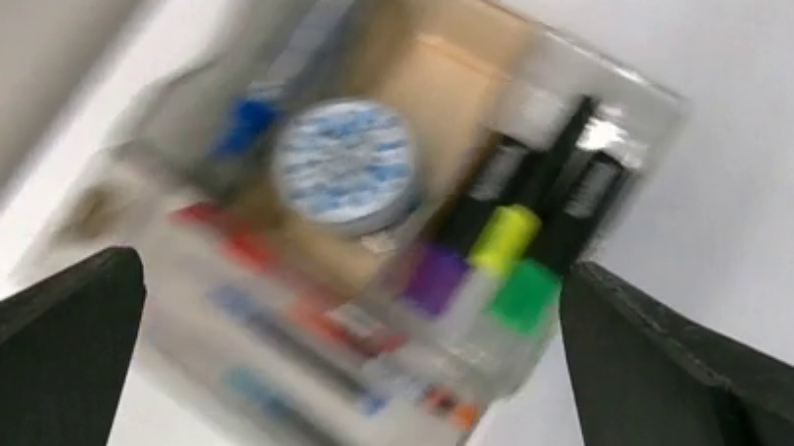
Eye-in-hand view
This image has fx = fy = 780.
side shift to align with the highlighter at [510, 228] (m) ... right 0.072
